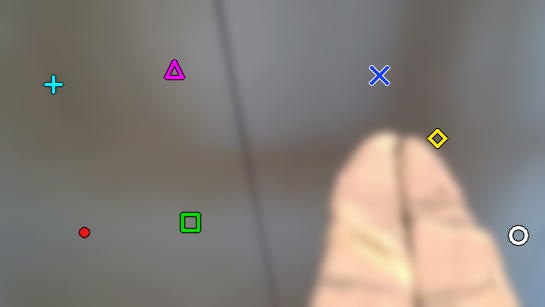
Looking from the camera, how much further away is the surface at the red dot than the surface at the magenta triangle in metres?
0.147 m
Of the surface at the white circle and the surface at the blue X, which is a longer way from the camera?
The surface at the white circle
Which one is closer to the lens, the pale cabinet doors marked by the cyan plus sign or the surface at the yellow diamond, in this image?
The pale cabinet doors marked by the cyan plus sign
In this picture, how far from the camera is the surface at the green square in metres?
0.755 m
